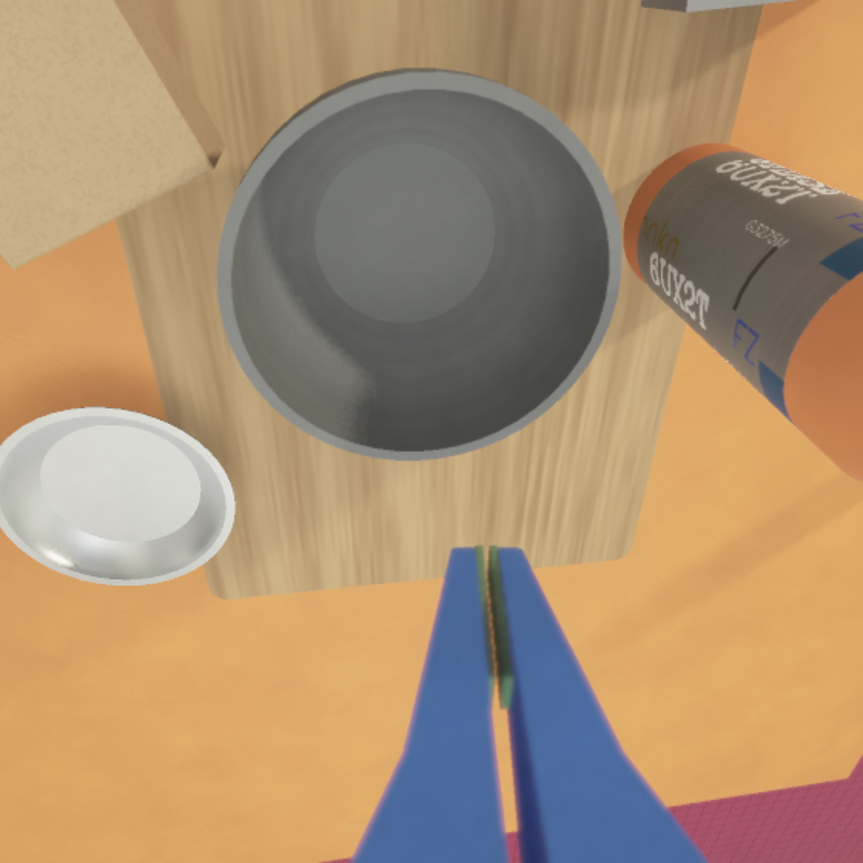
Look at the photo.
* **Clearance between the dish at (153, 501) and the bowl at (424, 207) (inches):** 2.5
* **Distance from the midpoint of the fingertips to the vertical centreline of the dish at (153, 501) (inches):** 6.6
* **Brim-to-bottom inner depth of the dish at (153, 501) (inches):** 0.5
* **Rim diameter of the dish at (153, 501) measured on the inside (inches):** 3.7
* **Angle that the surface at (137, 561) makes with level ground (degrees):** 43
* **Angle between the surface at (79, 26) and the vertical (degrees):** 90
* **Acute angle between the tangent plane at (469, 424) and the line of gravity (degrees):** 4
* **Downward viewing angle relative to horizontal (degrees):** 55
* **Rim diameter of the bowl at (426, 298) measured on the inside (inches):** 4.7
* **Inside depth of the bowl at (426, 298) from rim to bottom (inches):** 2.2
